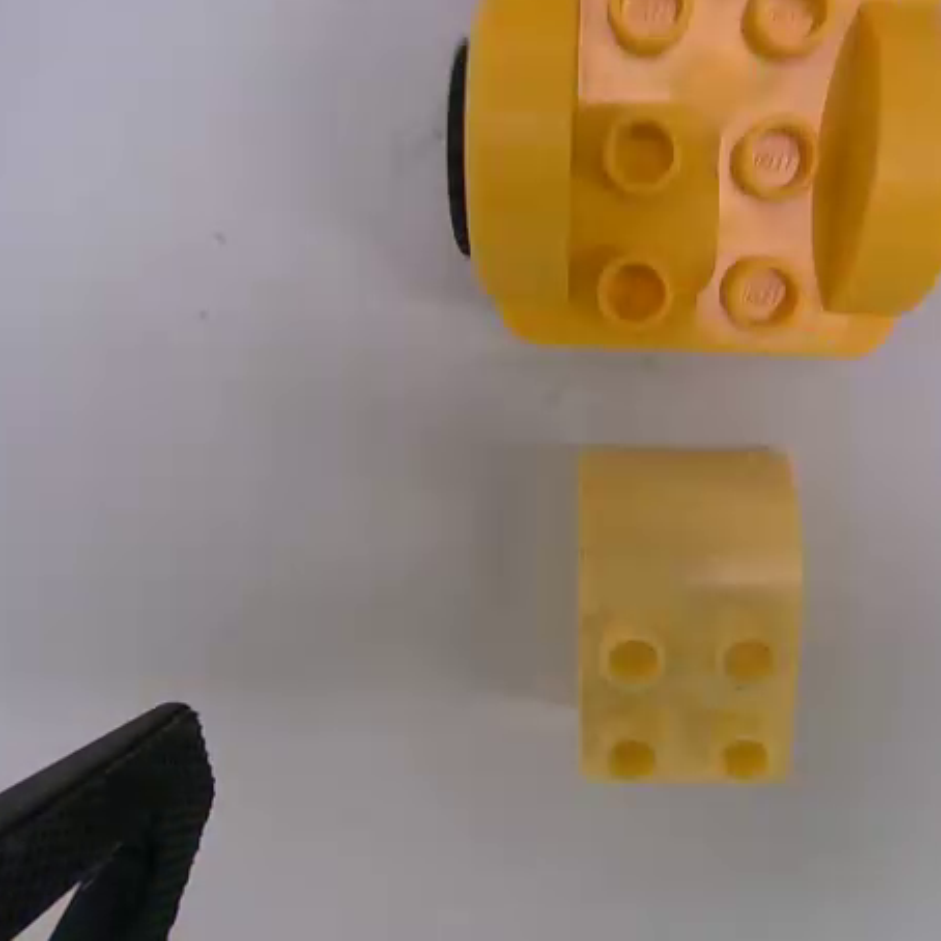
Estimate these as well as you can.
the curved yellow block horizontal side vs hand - right
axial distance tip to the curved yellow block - 2.1 cm
